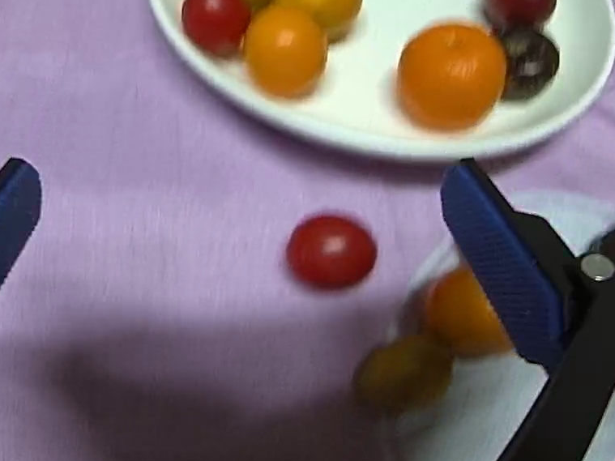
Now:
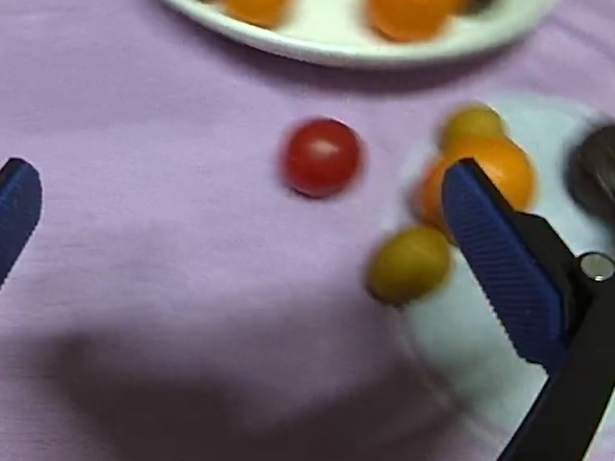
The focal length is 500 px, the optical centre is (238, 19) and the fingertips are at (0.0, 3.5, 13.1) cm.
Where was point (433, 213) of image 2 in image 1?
[441, 324]
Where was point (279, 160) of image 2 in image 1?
[287, 252]
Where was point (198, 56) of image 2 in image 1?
[215, 124]
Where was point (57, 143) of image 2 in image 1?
[62, 197]
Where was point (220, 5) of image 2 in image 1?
[243, 71]
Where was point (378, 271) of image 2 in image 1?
[374, 377]
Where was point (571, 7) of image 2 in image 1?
[614, 92]
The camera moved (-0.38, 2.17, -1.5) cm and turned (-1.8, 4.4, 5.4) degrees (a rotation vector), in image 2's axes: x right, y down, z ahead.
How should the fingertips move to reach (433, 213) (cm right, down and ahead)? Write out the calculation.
Same point in image 1: (441, 324)
Lens distortion: too large to triangulate
Depth by eye ≈ 14.8 cm
Right of the camera ≈ 6.4 cm
Down from the camera ≈ 6.4 cm
Offset = (right, down, depth) − fingertips = (6.4, 6.4, 14.8) − (0.0, 3.5, 13.1) = (6.4, 2.9, 1.7) cm
Would the fingertips close on that exact spot? no
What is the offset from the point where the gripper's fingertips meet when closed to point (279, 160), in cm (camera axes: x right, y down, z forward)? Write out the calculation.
Same point in image 1: (287, 252)
Lens distortion: too large to triangulate
Depth by eye ≈ 18.7 cm
Right of the camera = (x − centre x) × depth / focal length = (279 − 238) × 18.7 / 500 = 1.5 cm
Down from the camera = (y − centre y) × depth / focal length = (160 − 19) × 18.7 / 500 = 5.3 cm
Offset = (right, down, depth) − fingertips = (1.5, 5.3, 18.7) − (0.0, 3.5, 13.1) = (1.5, 1.8, 5.6) cm
Would the fingertips close on that exact spot? no
